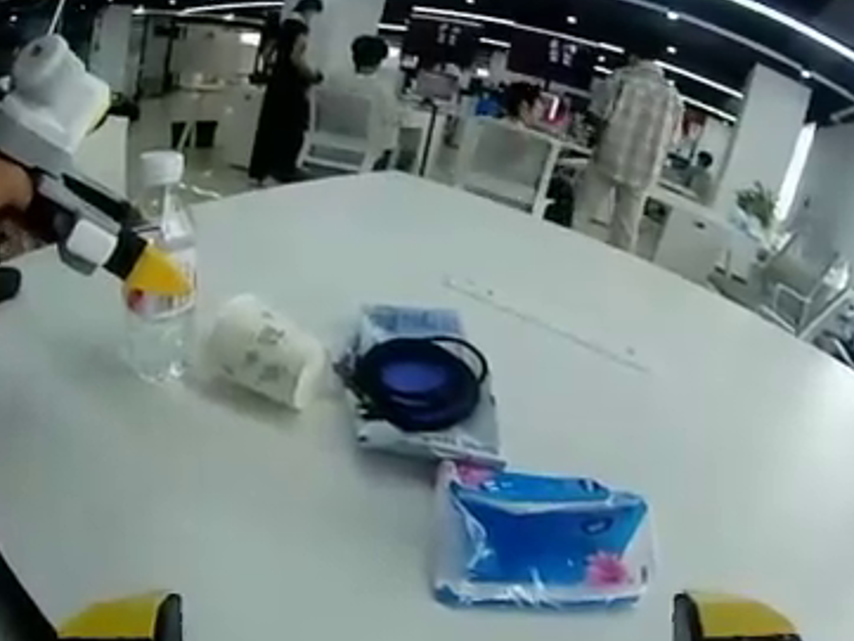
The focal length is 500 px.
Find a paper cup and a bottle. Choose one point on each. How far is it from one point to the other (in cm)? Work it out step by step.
Paper cup: pixel (256, 346), depth ≈ 34.0 cm
Bottle: pixel (162, 322), depth ≈ 32.7 cm
Offset across the image ≈ 7.5 cm
Depth offset = 34.0 - 32.7 = 1.3 cm
Distance = sqrt(offset across the image^2 + depth offset^2) = sqrt(7.5^2 + 1.3^2) = 7.6 cm
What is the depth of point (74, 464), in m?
0.267
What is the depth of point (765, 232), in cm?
278.9
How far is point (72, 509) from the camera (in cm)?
23.9
